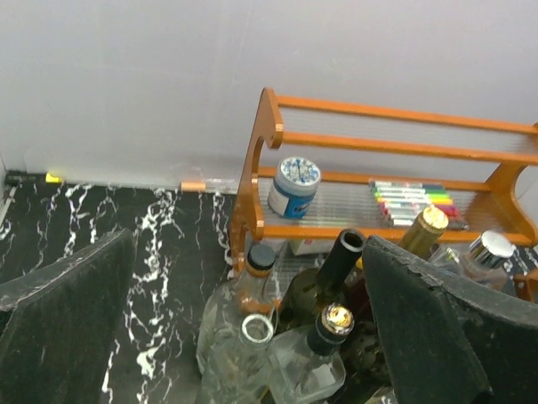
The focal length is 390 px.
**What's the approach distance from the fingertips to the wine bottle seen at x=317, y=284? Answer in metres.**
It's 0.113 m.

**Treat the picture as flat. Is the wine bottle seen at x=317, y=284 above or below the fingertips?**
The wine bottle seen at x=317, y=284 appears below the fingertips in the picture.

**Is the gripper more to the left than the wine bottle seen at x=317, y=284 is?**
Yep

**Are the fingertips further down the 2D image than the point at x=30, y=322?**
Nope.

